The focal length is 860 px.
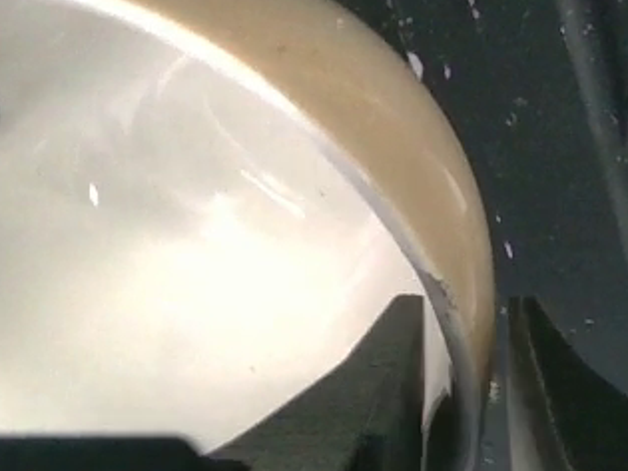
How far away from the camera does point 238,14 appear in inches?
4.72

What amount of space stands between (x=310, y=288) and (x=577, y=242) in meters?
0.076

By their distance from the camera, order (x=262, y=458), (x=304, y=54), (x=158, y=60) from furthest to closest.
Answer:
(x=158, y=60)
(x=304, y=54)
(x=262, y=458)

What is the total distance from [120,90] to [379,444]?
0.106m

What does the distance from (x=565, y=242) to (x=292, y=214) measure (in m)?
0.079

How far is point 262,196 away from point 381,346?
0.228ft

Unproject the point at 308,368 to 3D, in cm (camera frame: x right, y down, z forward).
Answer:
(0.0, 2.7, 18.0)

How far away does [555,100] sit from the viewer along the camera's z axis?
0.195m

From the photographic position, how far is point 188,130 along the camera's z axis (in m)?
0.174

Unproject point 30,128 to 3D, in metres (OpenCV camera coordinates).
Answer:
(-0.051, -0.020, 0.169)

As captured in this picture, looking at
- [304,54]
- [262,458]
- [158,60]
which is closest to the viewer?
[262,458]

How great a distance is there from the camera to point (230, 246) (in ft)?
0.605

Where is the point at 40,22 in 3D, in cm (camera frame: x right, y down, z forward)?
(-4.3, -3.5, 14.8)

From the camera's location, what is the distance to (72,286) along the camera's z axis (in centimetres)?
18.4

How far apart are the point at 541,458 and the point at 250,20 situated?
0.236 ft

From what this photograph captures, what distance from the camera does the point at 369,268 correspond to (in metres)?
0.170

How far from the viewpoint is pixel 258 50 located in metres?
0.115

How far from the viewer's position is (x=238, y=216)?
7.18 inches

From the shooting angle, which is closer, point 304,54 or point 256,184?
point 304,54

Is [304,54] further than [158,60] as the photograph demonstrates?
No

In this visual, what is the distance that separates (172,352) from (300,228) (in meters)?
0.038

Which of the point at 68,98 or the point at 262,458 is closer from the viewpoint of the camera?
the point at 262,458

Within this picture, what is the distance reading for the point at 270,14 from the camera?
0.123 metres
